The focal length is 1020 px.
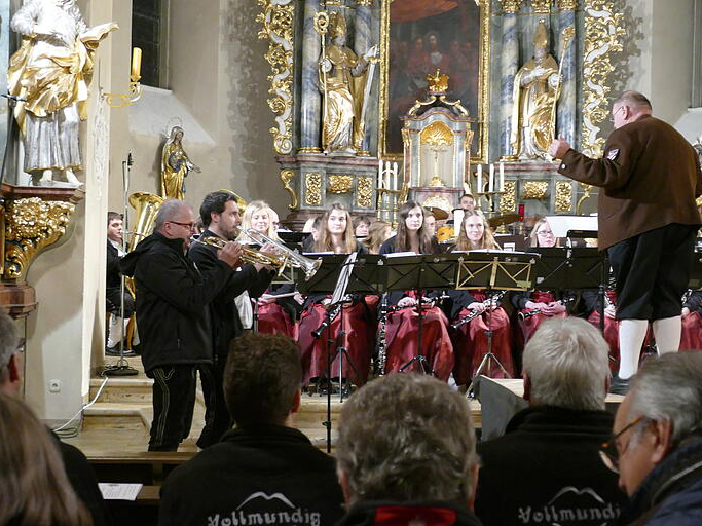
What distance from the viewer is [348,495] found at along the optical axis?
194cm

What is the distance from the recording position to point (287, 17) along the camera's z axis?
1569cm

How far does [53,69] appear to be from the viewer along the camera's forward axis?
23.2ft

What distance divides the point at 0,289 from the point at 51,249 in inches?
25.2

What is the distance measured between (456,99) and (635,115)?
10892 mm

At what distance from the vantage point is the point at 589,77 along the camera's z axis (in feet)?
52.3

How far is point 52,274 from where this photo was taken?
741 centimetres

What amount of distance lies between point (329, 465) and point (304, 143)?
42.8 feet

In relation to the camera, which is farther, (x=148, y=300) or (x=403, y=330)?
(x=403, y=330)

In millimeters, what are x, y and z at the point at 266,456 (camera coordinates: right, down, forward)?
(-228, 523, 2756)

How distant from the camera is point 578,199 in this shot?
16211mm

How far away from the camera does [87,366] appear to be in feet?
25.4

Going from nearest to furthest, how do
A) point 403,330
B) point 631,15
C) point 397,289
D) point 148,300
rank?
1. point 148,300
2. point 397,289
3. point 403,330
4. point 631,15

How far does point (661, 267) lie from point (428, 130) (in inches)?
412

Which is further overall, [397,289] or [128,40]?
[128,40]

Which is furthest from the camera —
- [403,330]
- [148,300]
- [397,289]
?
[403,330]

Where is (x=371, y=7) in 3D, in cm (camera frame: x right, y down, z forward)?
(33, -405, 1614)

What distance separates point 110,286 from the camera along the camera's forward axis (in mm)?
9709

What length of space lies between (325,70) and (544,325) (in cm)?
1269

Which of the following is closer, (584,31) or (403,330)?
(403,330)

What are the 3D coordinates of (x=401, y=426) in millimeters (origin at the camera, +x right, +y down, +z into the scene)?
(93, 303, 1882)

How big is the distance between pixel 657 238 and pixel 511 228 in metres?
9.79

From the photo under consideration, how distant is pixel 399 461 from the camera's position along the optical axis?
1.85 metres
